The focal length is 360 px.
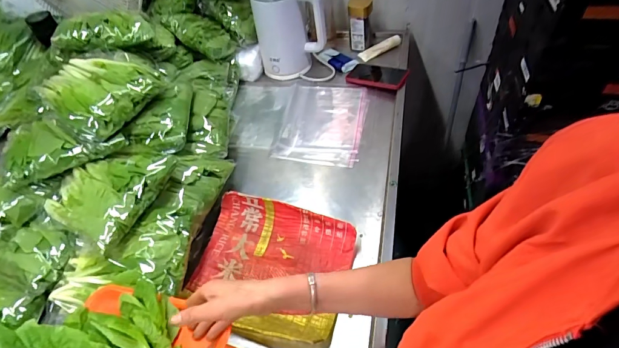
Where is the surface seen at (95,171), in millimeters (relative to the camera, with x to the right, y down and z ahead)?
(-383, -5, 650)

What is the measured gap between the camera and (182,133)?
722 mm

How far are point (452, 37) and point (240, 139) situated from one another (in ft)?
2.398

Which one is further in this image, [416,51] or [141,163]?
[416,51]

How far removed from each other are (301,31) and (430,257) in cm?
76.4

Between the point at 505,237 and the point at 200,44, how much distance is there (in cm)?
85.8

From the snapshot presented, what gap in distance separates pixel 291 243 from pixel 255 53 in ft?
1.884

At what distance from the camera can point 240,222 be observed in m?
0.731

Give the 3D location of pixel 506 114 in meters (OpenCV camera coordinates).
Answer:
(0.484, -0.147, 0.892)

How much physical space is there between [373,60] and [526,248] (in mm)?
856

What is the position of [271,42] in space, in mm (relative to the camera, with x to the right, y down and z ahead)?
(-103, -354, 974)

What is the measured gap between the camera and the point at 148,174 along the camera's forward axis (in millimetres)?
633

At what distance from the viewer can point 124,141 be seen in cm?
70.1

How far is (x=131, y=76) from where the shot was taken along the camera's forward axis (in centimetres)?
70.5

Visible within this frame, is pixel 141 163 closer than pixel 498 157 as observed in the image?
Yes

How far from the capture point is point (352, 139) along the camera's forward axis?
853 mm

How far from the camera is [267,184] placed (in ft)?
2.656

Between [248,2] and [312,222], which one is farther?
[248,2]

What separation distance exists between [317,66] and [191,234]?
61.9cm

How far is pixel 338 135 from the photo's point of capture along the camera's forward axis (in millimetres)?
867

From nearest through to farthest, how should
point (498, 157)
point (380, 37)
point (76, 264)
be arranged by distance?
point (76, 264), point (498, 157), point (380, 37)

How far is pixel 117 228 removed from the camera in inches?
23.11

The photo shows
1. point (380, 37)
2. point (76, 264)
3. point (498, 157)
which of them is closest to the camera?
point (76, 264)
